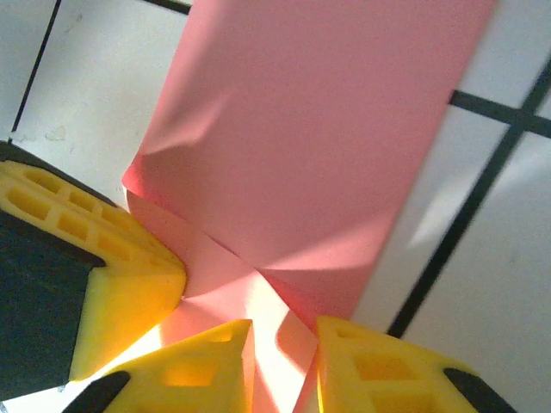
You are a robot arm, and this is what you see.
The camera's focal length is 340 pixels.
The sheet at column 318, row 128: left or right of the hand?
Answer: Right.
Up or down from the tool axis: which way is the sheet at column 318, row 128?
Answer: Up.
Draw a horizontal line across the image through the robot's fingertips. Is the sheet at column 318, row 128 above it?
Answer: Yes.
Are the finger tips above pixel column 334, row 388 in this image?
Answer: Yes.
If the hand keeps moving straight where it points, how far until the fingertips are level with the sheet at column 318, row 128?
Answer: 3.3 cm.
